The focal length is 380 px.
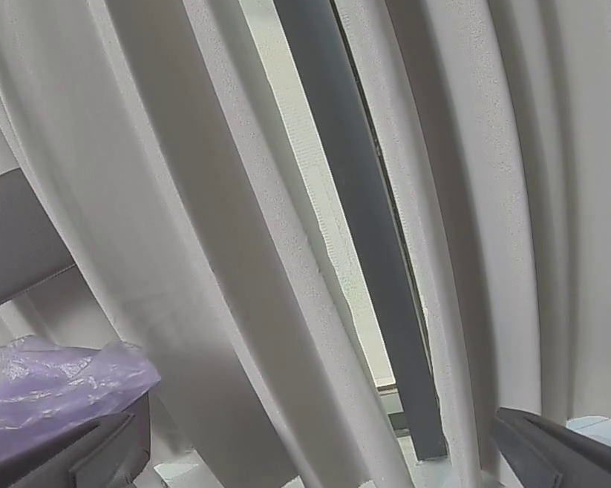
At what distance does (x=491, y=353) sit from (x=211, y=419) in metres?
0.474

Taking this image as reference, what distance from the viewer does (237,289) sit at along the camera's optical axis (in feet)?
1.577

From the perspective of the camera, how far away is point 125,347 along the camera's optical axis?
49.6 cm

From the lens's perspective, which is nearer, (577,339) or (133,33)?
(133,33)

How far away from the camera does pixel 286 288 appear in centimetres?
52.1

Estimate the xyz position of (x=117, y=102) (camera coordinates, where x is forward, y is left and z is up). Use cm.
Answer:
(47.1, 25.6, 19.0)

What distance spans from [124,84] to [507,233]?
438mm

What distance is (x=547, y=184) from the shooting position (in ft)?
1.369

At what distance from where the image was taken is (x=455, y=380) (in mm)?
419

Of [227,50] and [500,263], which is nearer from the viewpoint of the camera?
[227,50]

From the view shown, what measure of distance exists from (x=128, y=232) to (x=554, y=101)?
579 mm

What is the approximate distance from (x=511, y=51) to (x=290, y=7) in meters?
0.268

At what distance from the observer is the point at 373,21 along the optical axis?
29.1cm

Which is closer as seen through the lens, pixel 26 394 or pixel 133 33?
pixel 133 33

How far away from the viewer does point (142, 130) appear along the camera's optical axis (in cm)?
39.4

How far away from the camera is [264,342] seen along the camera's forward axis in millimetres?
514

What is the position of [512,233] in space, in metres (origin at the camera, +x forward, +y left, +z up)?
(0.369, -0.215, 0.009)

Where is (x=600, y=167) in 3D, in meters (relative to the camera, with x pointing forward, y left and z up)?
(0.419, -0.385, 0.096)

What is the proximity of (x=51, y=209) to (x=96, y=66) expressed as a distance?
0.201 metres

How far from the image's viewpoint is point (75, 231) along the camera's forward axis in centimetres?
47.7

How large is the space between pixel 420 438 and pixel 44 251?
0.793 m

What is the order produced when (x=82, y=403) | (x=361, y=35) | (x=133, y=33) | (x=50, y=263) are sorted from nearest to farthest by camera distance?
(x=361, y=35)
(x=133, y=33)
(x=82, y=403)
(x=50, y=263)

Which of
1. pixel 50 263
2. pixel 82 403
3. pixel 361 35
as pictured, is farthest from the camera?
pixel 50 263
